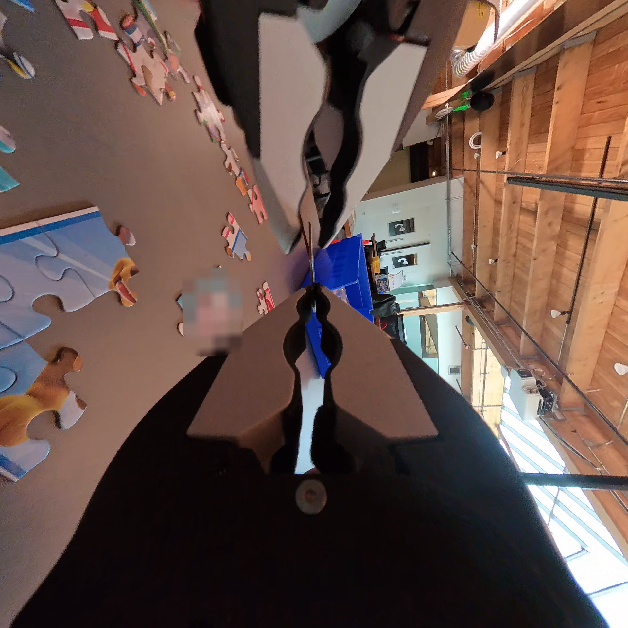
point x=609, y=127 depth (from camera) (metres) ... 2.9
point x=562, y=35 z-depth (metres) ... 2.7
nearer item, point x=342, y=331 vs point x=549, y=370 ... point x=342, y=331
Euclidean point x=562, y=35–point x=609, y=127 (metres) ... 1.1
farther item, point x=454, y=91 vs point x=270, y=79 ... point x=454, y=91
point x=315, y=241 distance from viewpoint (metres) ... 0.6
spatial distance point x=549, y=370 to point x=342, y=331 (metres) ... 5.6
